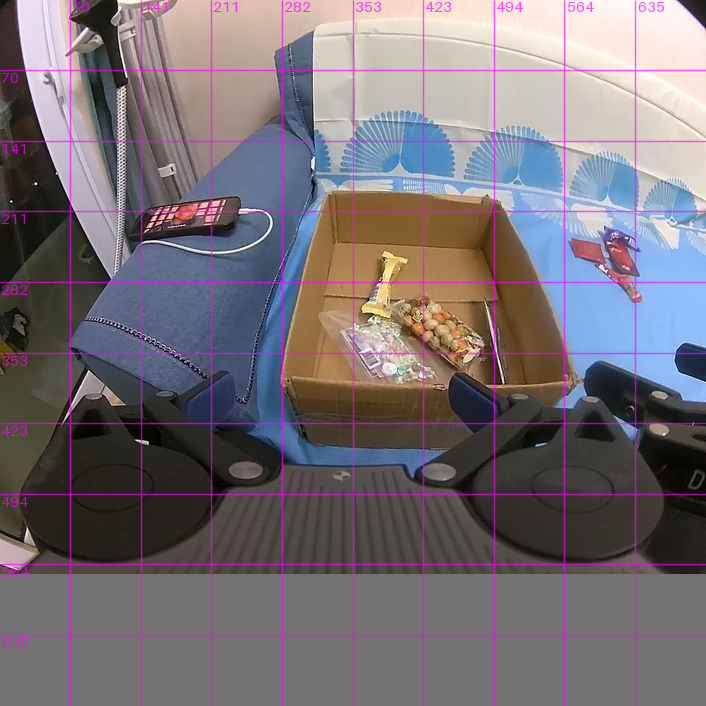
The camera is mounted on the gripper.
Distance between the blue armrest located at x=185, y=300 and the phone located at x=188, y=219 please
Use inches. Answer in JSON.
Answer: {"estimate_in": 5.3}
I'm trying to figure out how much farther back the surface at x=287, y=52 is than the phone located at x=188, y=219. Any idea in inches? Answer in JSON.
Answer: {"estimate_in": 7.8}
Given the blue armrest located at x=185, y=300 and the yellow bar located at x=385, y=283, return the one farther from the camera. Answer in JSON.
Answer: {"estimate": "yellow bar"}
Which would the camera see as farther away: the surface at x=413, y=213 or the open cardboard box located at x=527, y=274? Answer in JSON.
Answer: {"estimate": "surface at x=413, y=213"}
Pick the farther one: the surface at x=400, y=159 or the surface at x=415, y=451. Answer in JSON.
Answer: {"estimate": "surface at x=400, y=159"}
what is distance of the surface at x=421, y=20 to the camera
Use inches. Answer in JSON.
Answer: {"estimate_in": 21.1}
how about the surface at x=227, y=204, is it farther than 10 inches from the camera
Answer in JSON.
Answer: {"estimate": true}
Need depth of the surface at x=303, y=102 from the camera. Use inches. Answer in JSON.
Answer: {"estimate_in": 25.9}
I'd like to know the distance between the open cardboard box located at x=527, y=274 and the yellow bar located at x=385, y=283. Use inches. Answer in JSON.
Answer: {"estimate_in": 7.7}
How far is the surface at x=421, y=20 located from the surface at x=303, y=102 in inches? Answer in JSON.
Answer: {"estimate_in": 13.7}
